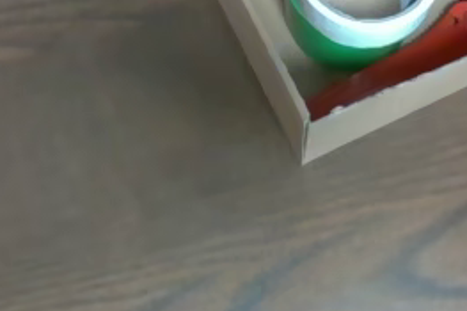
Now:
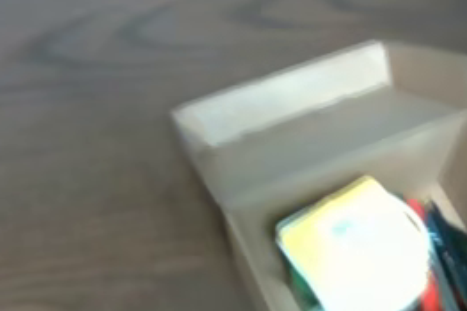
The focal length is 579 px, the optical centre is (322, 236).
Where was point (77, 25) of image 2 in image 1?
out of view
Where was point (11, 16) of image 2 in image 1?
out of view
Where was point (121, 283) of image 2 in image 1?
[96, 21]
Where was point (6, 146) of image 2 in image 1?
out of view
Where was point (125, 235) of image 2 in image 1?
out of view
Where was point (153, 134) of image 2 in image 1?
out of view
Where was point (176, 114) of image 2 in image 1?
out of view
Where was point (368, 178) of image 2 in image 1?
out of view
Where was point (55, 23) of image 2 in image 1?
out of view
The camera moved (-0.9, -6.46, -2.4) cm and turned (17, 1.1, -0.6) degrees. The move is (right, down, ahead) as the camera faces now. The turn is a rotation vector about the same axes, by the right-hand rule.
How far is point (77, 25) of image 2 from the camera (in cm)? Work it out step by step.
In image 1: out of view, so can't triangulate
Depth: about 54.1 cm
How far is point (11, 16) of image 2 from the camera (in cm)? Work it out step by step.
In image 1: out of view, so can't triangulate
Depth: about 54.0 cm
